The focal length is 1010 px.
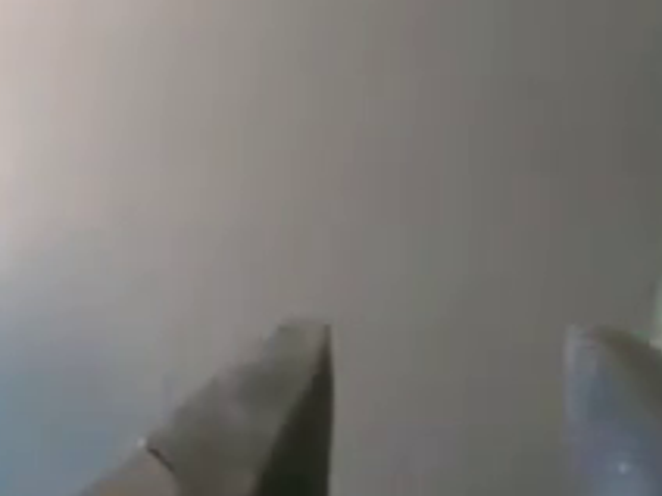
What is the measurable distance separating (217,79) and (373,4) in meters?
0.038

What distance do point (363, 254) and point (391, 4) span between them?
56mm

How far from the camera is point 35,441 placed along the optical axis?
0.207 m

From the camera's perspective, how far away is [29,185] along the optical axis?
0.235m

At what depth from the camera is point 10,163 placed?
24.0cm

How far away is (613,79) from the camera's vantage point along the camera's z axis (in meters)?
0.183

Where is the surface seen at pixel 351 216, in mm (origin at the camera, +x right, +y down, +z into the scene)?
(4, -6, 195)

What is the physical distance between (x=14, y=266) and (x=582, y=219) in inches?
4.95

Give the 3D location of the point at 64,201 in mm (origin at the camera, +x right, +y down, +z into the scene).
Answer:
(-60, -11, 229)

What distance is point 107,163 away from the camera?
22.7 centimetres

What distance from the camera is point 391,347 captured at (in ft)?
0.596

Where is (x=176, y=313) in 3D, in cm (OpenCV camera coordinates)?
(-3.1, 1.3, 20.4)

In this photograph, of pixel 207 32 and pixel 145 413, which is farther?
pixel 207 32

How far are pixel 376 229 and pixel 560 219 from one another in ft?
0.115

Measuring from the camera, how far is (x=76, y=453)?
7.94 inches

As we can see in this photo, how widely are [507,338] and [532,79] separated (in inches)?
2.01

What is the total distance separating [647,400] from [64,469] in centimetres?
14.5

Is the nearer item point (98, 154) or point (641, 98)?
point (641, 98)

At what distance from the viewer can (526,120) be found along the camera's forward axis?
0.187 m

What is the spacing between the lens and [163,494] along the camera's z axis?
6.8cm

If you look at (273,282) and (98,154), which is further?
(98,154)
